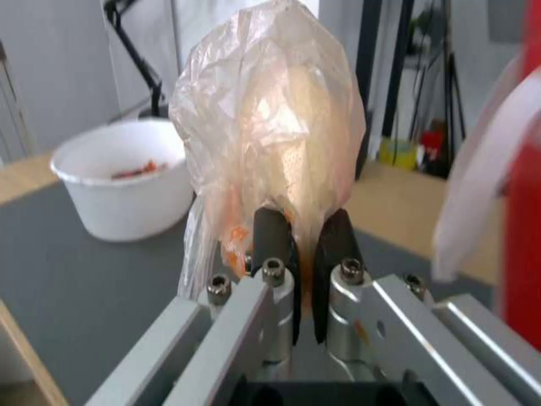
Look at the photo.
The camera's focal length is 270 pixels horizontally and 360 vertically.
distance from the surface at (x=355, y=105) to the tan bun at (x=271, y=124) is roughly four centimetres
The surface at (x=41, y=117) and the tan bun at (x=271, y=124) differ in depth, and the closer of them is the tan bun at (x=271, y=124).
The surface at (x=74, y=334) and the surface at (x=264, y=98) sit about thirty-four centimetres from each other.
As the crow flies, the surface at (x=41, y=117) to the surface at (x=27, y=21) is twenty-two centimetres.
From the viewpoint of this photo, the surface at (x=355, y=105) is twelve centimetres away.
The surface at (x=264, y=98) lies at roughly twelve centimetres from the camera.
